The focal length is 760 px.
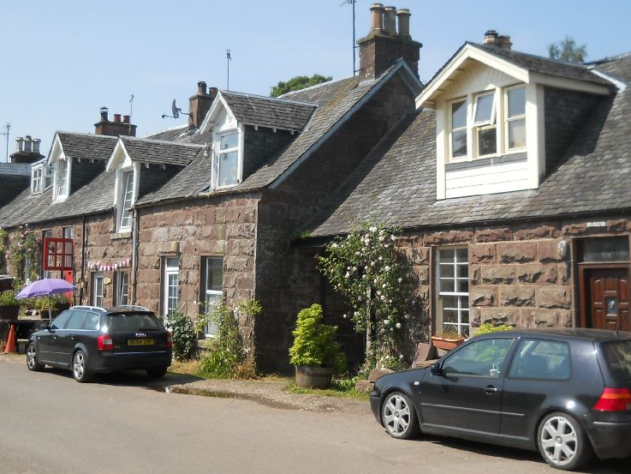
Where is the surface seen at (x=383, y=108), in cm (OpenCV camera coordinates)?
(176, -334, 1970)

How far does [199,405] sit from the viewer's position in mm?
12928

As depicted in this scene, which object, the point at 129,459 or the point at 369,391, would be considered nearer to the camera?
the point at 129,459

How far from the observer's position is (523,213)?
12.7 meters

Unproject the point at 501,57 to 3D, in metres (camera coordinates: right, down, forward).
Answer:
(3.39, -3.28, 13.77)

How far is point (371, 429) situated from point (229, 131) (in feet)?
34.5

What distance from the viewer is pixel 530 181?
1333 centimetres

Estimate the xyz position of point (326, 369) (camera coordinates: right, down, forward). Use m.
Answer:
(0.22, 2.58, 14.84)

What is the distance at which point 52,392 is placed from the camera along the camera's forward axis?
14401mm

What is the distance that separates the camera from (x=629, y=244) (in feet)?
36.8

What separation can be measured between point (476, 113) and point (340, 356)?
5501mm

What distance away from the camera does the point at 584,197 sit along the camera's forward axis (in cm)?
1203

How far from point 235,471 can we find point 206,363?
29.8 feet

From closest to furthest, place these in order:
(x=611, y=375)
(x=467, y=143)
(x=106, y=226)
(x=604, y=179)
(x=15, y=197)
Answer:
(x=611, y=375)
(x=604, y=179)
(x=467, y=143)
(x=106, y=226)
(x=15, y=197)

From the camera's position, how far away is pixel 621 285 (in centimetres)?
1149

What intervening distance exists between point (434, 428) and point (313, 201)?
30.7ft

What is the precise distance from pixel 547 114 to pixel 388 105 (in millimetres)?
6722

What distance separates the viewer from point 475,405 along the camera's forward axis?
349 inches

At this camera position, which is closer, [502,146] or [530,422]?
[530,422]

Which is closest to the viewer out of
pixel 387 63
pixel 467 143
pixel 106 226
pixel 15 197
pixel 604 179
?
pixel 604 179

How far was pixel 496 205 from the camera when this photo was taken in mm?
13486

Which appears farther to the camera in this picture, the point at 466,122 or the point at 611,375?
the point at 466,122

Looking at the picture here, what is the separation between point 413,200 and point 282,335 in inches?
175
